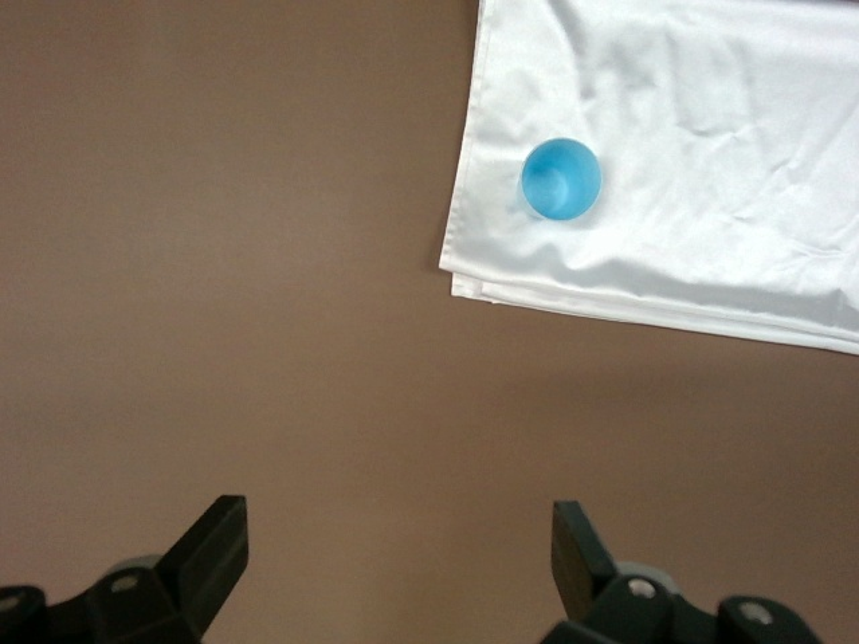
how far is the blue cup at (563, 179) in front of gripper along the direction its pointing
(in mm)
approx. 332 millimeters
Does the blue cup at (563, 179) lie left or right of the jaws?
right
Vertical misalignment, gripper frame, to the blue cup at (563, 179): how much and which way in mm?
up by 171 millimeters
